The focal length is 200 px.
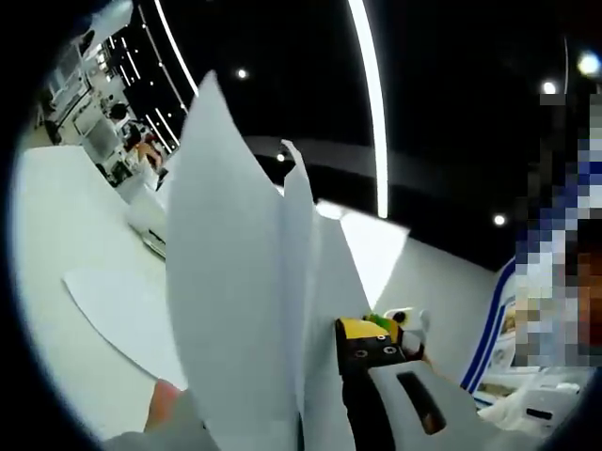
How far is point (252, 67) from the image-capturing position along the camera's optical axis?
203.9 cm

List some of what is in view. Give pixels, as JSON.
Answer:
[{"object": "white table", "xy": [66, 215]}]

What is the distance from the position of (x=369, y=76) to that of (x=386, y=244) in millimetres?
2272

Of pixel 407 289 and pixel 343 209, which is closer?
pixel 407 289

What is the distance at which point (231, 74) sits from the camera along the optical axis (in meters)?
2.277

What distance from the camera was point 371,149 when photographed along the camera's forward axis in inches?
89.72

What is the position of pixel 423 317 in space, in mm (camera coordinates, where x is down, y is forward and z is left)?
(147, 262, -170)

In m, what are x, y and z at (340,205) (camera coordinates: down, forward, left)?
(-0.378, 3.532, -0.394)

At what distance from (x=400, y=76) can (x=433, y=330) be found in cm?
286.3

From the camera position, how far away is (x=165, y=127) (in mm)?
4457

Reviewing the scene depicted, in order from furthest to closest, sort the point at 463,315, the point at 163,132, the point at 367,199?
the point at 163,132
the point at 367,199
the point at 463,315

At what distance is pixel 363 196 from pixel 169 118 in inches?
251.53

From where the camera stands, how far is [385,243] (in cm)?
285.6

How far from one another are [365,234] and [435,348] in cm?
198.8

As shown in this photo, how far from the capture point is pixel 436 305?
2084 millimetres

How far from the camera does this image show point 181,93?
3.209 meters

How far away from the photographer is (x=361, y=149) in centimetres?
236.3

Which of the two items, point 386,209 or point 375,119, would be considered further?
point 386,209
